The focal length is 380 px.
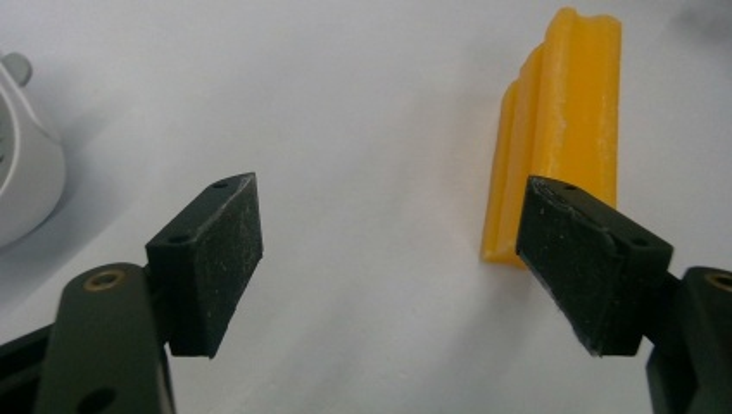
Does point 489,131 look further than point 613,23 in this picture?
Yes

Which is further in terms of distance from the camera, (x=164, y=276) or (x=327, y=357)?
(x=327, y=357)

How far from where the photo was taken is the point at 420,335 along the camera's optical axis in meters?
0.188

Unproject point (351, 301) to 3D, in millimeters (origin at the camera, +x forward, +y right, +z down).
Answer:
(193, -8, 48)

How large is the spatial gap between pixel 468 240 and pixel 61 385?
0.183 meters

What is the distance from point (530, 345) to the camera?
0.188 m

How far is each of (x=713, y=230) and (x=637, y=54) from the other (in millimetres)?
121

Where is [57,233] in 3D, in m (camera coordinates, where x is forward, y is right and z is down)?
(0.202, -0.168, 0.014)

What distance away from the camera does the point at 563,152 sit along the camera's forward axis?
0.146 meters

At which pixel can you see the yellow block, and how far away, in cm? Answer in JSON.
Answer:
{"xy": [556, 130], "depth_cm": 15.0}

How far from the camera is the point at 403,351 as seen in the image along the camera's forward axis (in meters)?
0.186

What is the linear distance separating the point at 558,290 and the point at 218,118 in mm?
206

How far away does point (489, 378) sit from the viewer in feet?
0.599

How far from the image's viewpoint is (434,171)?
0.712 feet

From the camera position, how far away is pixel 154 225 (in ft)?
0.671

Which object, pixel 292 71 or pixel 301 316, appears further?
pixel 292 71

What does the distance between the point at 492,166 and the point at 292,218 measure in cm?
11.8

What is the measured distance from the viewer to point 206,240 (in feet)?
0.247
